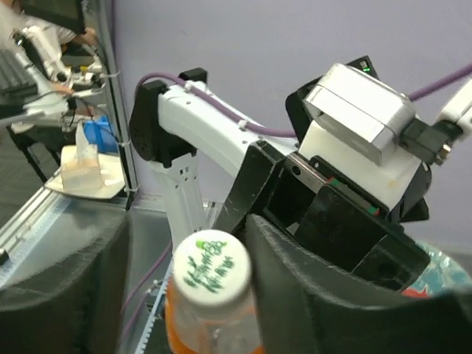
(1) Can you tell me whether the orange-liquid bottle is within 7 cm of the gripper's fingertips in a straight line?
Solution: yes
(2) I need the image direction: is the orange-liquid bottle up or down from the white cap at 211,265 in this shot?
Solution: down
